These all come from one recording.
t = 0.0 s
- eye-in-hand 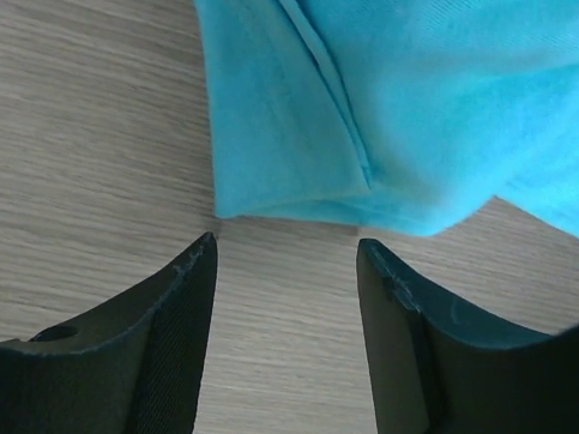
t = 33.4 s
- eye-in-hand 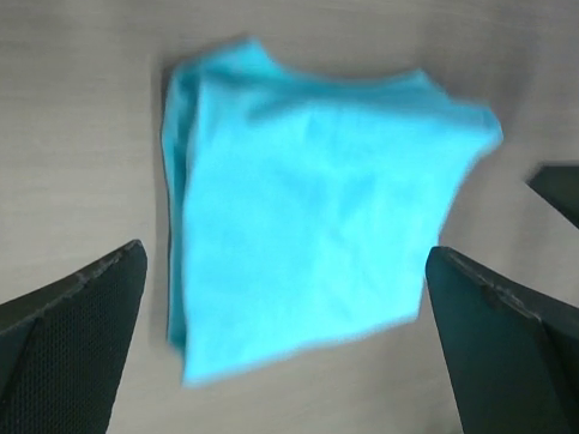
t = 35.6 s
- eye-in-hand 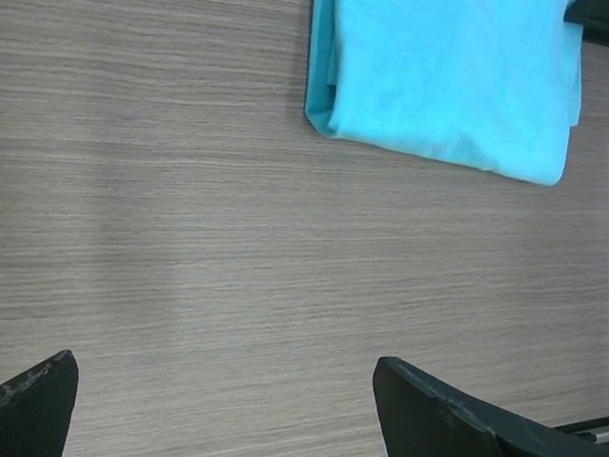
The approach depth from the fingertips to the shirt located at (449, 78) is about 10.2 in.
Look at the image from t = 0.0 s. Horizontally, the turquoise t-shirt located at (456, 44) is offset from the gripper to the right.
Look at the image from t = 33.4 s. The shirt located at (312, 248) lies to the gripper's right.
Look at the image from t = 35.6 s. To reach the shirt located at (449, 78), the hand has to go right.
